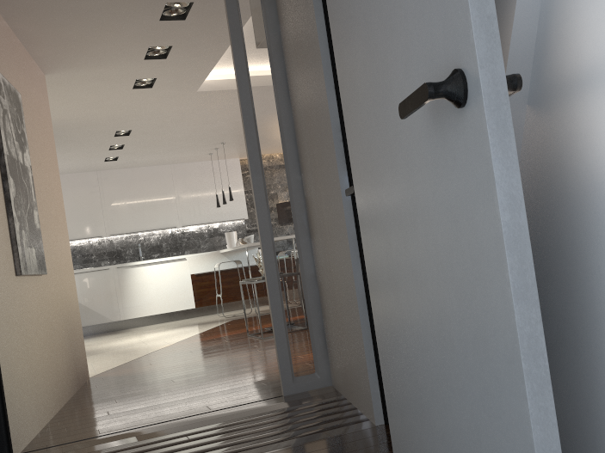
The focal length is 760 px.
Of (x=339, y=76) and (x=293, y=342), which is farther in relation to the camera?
(x=293, y=342)

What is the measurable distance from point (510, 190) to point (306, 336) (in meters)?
3.19

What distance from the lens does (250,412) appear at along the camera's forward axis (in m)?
3.81

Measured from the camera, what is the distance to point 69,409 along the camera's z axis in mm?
4824

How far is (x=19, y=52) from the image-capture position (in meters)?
5.39

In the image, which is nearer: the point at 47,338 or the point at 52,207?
the point at 47,338

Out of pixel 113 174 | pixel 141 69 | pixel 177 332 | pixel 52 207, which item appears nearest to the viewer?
pixel 52 207

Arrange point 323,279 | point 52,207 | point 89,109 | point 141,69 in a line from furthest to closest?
point 89,109 > point 141,69 > point 52,207 > point 323,279

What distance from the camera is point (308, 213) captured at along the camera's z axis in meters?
4.16

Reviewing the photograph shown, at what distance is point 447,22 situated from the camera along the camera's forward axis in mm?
1172

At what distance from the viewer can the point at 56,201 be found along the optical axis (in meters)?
6.00

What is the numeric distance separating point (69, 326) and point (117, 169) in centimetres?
684

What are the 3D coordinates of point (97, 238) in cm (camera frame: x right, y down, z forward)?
(-324, 20, 1234)

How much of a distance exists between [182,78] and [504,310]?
249 inches

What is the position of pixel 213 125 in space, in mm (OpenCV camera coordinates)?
(-1098, -1259, 9637)

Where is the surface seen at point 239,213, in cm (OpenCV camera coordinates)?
(-104, -21, 1278)

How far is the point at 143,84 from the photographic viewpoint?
7.16 metres

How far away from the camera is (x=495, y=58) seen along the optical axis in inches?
42.5

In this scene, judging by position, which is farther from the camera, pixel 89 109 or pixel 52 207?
pixel 89 109

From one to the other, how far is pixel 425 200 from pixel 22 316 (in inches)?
133

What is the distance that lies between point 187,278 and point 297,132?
8252mm

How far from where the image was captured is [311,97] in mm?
3541

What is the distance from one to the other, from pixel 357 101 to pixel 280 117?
2.43 m
